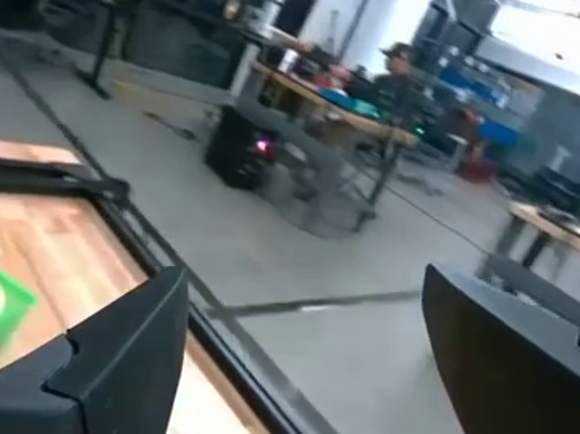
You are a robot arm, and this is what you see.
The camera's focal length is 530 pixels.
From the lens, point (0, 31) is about 165 in away.
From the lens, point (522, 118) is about 201 in away.
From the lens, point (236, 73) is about 215 in away.
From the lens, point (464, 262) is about 175 in away.
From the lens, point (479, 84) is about 207 in away.
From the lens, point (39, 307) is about 21 in away.
